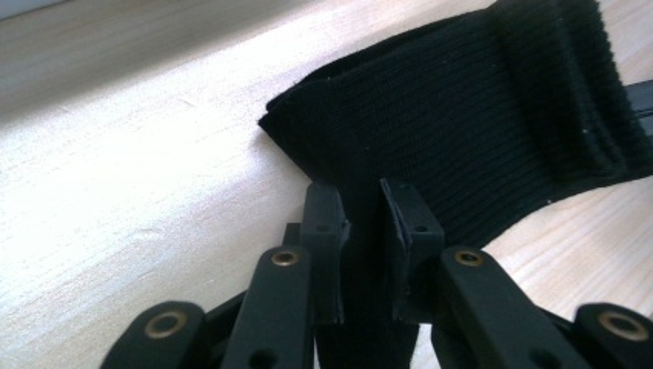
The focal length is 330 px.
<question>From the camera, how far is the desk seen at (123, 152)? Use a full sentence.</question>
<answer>From the lens, the desk seen at (123, 152) is about 0.102 meters away.</answer>
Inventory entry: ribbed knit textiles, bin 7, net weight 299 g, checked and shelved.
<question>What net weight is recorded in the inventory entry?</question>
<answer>299 g</answer>
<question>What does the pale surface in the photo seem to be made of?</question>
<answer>Light wood or wood-look laminate</answer>
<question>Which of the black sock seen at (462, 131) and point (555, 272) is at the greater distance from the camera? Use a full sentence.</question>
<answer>Of the pair the black sock seen at (462, 131) and point (555, 272), the one farther out is point (555, 272).</answer>
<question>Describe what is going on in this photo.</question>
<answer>A dark gripper with two jaws is positioned over a piece of black ribbed fabric that looks like a sock. The fabric lies on a pale, wood-grained surface. Part of another dark object shows at the right edge.</answer>
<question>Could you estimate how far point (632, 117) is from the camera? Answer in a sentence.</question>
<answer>The distance between the camera and point (632, 117) comes out to 0.100 meters.</answer>
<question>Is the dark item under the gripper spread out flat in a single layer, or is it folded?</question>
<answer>It is folded over on itself.</answer>
